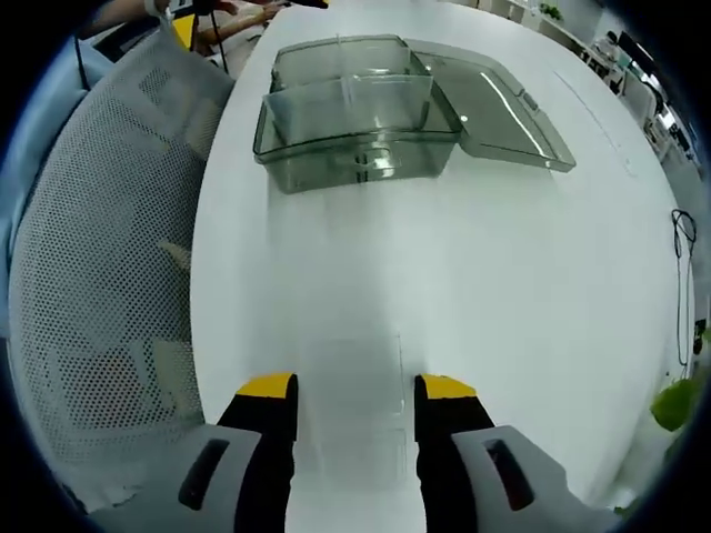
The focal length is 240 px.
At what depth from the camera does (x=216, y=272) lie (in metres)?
0.143

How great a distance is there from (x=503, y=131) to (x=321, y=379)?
210 millimetres

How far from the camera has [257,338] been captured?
132 mm

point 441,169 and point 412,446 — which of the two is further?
point 441,169

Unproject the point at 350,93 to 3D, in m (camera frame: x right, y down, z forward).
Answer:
(-0.004, -0.116, 0.121)

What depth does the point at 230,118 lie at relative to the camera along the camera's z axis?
182 mm

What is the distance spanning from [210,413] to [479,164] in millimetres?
271

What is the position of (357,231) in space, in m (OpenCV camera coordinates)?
(0.001, -0.024, 0.142)

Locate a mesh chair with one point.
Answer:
(100, 222)

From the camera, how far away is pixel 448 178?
14.7 centimetres

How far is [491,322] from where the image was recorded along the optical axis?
0.124m

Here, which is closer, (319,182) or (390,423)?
(390,423)

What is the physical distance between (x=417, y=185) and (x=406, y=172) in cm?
1.3

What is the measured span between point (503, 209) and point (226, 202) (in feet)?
0.675

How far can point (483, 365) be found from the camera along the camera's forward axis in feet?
0.388

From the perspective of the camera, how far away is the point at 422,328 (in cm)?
12.7

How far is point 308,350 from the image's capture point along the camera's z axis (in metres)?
0.128
